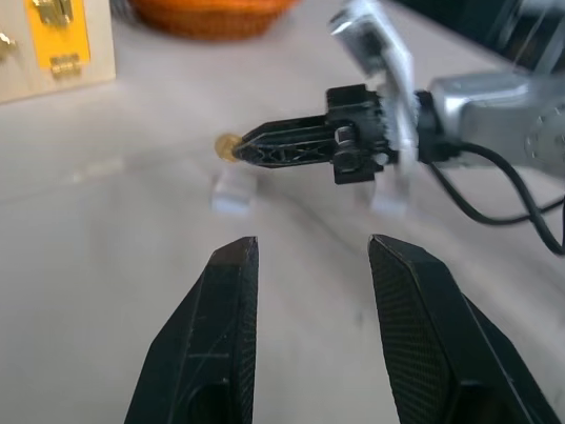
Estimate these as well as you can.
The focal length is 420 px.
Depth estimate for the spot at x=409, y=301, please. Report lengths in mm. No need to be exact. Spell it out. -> Seventy-three millimetres
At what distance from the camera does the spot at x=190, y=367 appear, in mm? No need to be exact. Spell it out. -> Sixty millimetres
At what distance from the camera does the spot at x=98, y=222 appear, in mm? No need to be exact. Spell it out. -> Two hundred ninety-six millimetres
